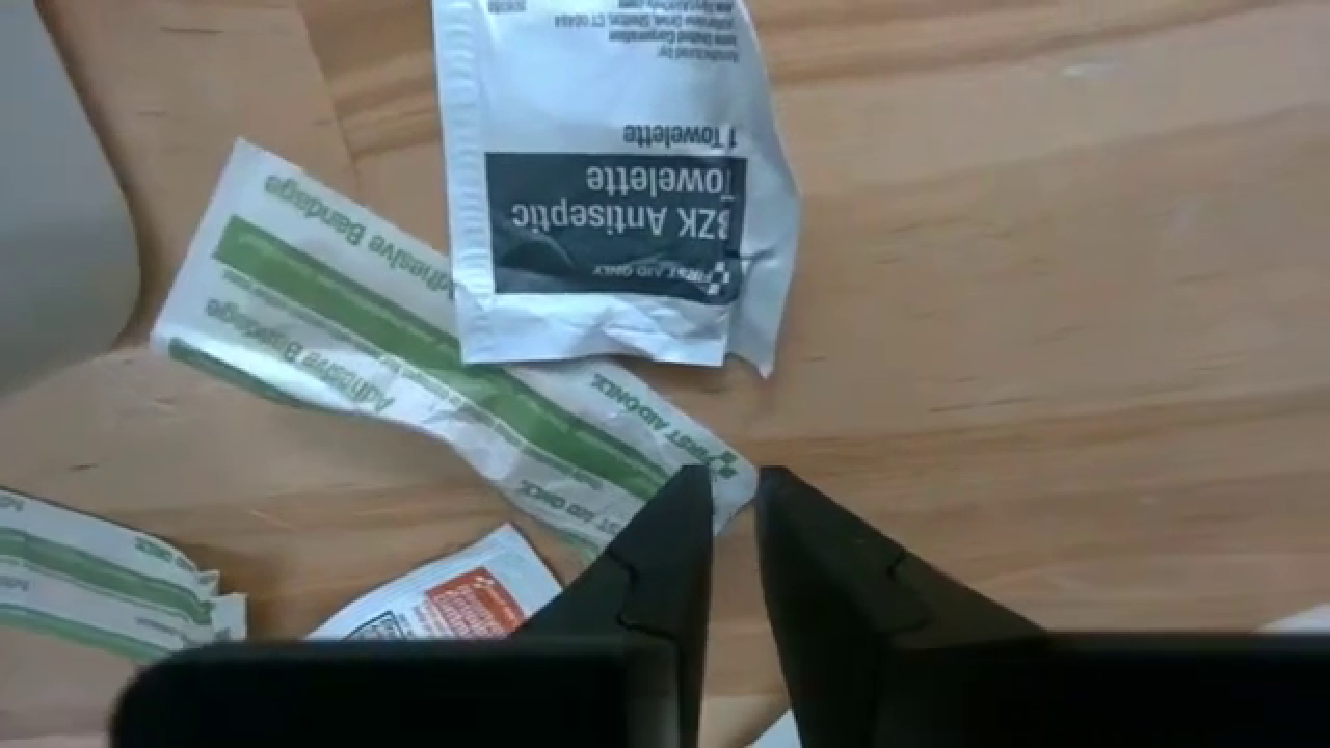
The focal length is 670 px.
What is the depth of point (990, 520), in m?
0.107
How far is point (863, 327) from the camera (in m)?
0.097
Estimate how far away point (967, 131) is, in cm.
8.7
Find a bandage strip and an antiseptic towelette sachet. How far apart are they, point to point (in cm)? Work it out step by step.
Bandage strip: at (416, 341), depth ≈ 10.5 cm
Antiseptic towelette sachet: at (614, 188), depth ≈ 9.3 cm
Gap across the image ≈ 3.8 cm
Depth gap = 10.5 − 9.3 = 1.2 cm
Distance = √(gap across the image² + depth gap²) = √(3.8² + 1.2²) = 4.0 cm
